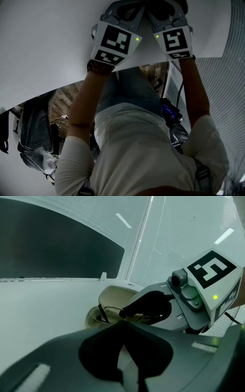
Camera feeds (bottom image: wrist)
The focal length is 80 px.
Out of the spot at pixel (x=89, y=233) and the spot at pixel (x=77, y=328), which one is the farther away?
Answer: the spot at pixel (x=89, y=233)
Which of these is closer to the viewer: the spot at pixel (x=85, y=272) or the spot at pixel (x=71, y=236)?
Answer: the spot at pixel (x=71, y=236)
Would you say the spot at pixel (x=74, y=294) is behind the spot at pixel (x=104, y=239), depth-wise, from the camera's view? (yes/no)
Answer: no
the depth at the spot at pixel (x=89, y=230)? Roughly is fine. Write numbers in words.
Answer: two hundred fifty-two millimetres
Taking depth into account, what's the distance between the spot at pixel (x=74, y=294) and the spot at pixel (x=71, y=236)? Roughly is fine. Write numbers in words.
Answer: two hundred seventeen millimetres
